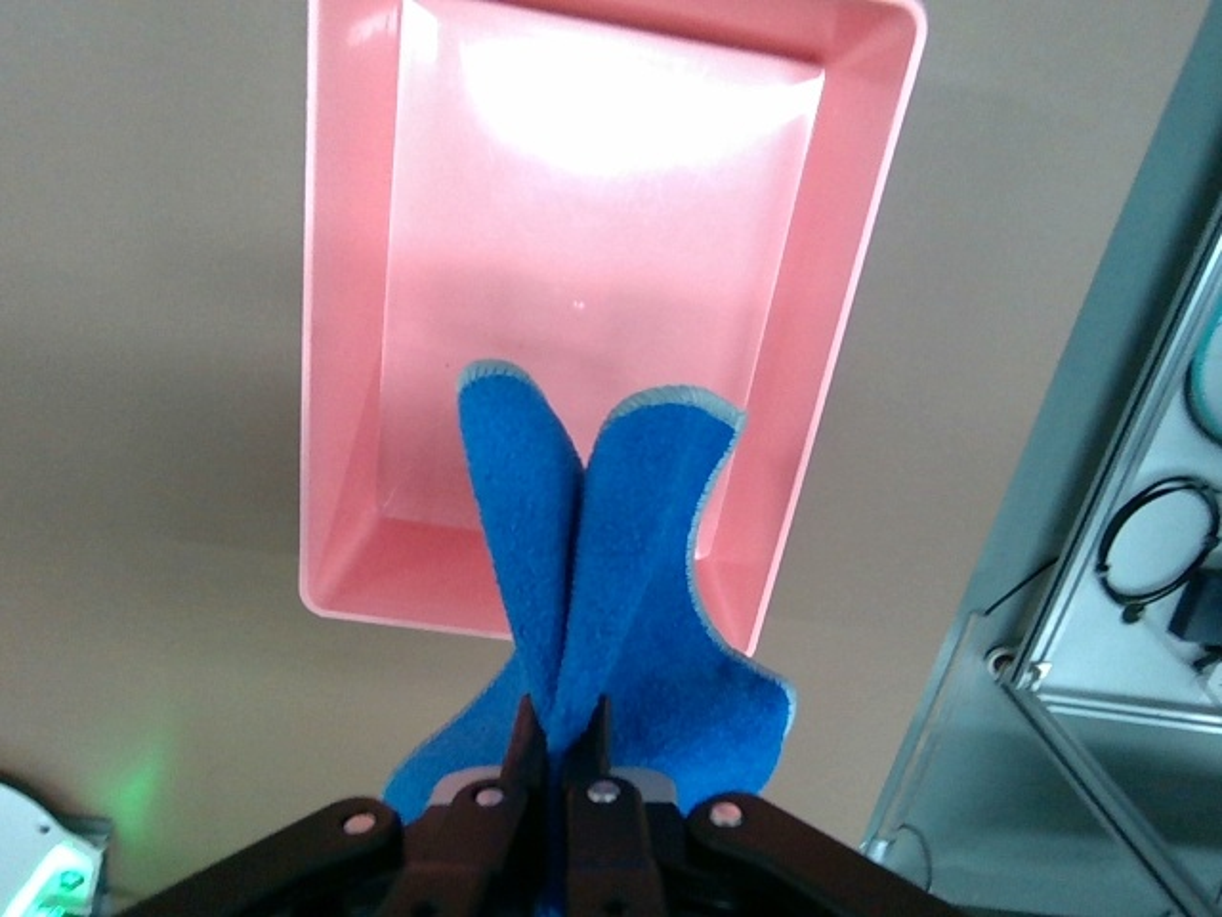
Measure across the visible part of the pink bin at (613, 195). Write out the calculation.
Real span ≈ 24.2 cm
Edge pixels: (305, 312), (843, 326)
Apparent span = √((843 - 305)² + (326 - 312)²) = 538 px
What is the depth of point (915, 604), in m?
0.505
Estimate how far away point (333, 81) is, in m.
0.308
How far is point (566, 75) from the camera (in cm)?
38.1
